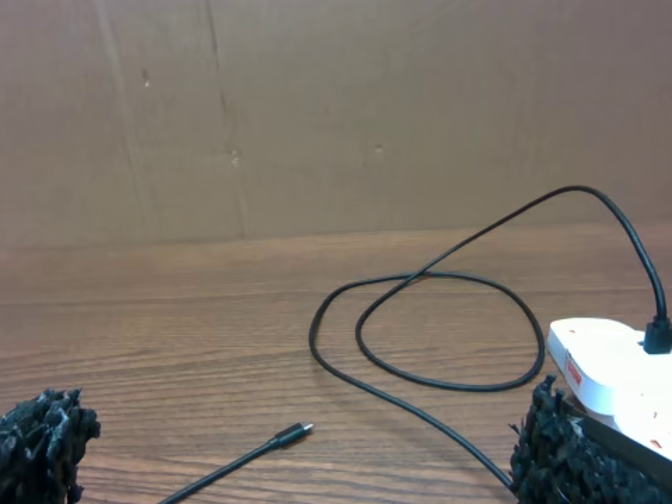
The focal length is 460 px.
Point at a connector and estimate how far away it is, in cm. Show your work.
Pixel: (660, 329)
Edges: (656, 353), (662, 317)
Apparent size = sqrt((662 - 656)^2 + (353 - 317)^2) = 36 px
Real size ≈ 2.3 cm
Distance from the camera = focal length * real size / apparent size = 460 * 2.3 / 36 = 29.4 cm
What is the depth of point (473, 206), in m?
0.611
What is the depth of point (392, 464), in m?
0.297
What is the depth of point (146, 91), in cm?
59.3
